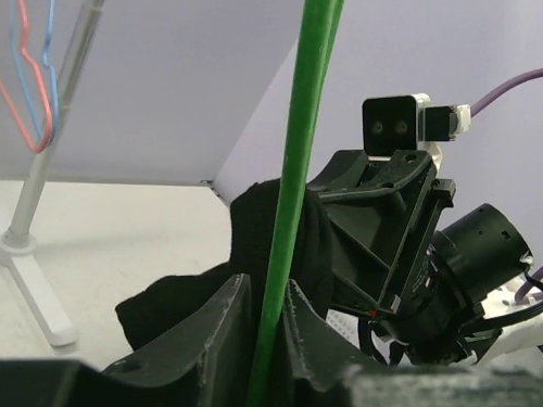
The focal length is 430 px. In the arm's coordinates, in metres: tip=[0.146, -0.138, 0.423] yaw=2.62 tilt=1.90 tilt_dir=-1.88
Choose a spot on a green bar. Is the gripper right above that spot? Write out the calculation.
Green bar: at (297, 189)
Spot straight below the gripper: below the image
Gap right in the image ~ -0.018 m
Gap up in the image ~ -0.027 m (as if seen from straight overhead; perspective puts the point's pixel above the landing spot)
Image right, in the arm's axes = (cos(yaw), sin(yaw)) = (cos(2.62), sin(2.62)) = (-0.867, 0.498)
Image up, in the arm's axes = (-sin(yaw), cos(yaw)) = (-0.498, -0.867)
Move = gap right * image right + gap up * image up = -0.018 * (-0.867, 0.498) + (-0.027) * (-0.498, -0.867) = (0.029, 0.014) m
Goal = tip + move = (0.146, -0.138) + (0.029, 0.014) = (0.175, -0.124) m
Distance to move = sqrt(0.029**2 + 0.014**2) = 0.032 m
Lined up (within 0.02 m)? 0.032 >= 0.02, so no
